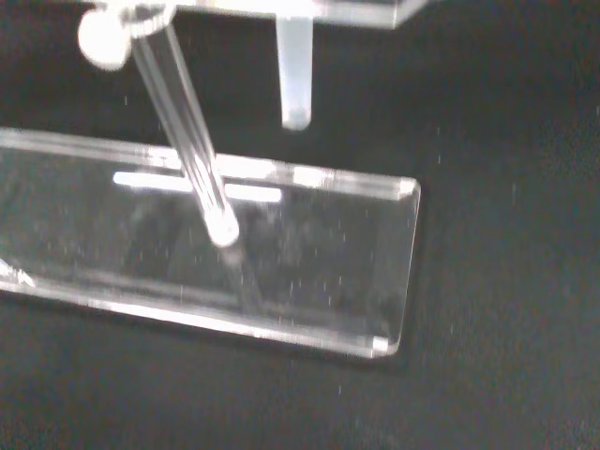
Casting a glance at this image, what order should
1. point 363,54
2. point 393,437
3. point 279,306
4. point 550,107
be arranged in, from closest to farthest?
point 393,437 → point 279,306 → point 550,107 → point 363,54

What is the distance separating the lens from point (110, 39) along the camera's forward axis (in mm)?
168

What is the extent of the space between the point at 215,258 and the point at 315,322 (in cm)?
6.5

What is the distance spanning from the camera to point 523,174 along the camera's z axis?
318mm

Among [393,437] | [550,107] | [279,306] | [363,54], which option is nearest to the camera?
[393,437]

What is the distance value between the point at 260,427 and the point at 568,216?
190 mm

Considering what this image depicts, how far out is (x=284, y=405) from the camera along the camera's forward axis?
0.869 feet

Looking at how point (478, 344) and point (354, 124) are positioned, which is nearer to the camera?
point (478, 344)

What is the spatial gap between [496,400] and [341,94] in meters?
0.20

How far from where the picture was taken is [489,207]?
0.31 metres

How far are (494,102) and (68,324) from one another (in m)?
0.27

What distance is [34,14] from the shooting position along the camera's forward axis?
426mm

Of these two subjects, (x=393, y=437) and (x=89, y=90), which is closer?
(x=393, y=437)

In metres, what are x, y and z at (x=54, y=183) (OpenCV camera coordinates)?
(-0.145, -0.025, 0.339)

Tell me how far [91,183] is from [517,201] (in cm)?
24.1

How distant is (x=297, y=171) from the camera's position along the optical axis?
329mm

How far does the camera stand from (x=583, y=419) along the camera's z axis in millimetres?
251

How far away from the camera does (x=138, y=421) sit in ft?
0.88

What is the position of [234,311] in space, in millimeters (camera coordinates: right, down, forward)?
(-34, 43, 288)

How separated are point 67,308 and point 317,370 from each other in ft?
0.44

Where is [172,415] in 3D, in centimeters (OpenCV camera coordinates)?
(-6.0, 8.8, 26.7)

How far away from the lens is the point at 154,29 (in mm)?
187

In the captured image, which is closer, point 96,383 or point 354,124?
point 96,383
